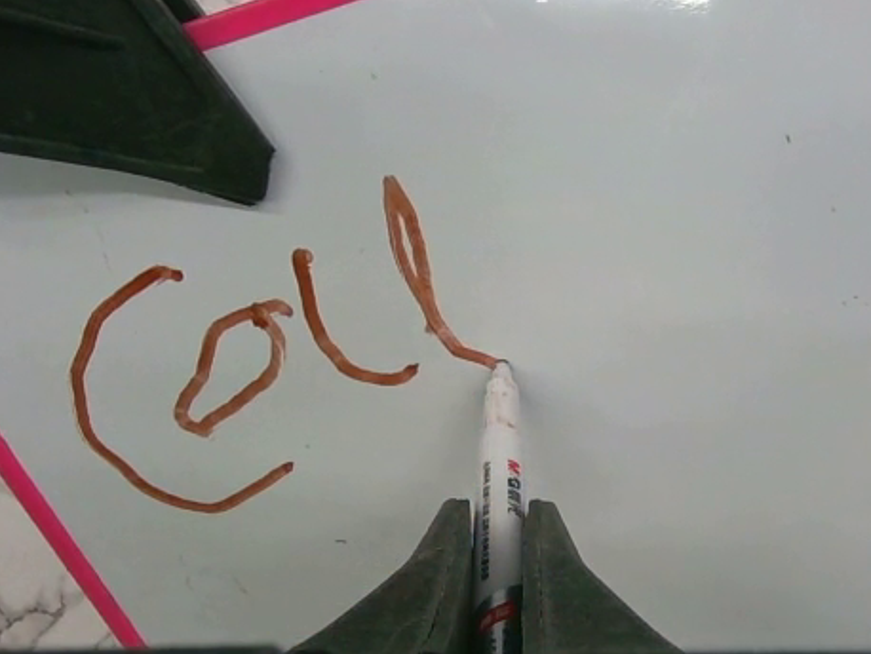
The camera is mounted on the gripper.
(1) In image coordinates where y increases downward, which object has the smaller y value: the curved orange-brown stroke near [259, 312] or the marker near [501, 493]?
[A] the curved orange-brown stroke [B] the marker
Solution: [A] the curved orange-brown stroke
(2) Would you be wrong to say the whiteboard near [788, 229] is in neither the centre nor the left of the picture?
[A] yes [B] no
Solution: [B] no
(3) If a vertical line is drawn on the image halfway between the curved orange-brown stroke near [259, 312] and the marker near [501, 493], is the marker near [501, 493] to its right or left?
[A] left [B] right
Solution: [B] right
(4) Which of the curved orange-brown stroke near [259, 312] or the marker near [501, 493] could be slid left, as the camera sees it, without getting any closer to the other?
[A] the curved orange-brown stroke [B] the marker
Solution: [A] the curved orange-brown stroke
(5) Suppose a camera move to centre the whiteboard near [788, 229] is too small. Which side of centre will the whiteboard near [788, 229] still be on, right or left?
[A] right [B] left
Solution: [A] right
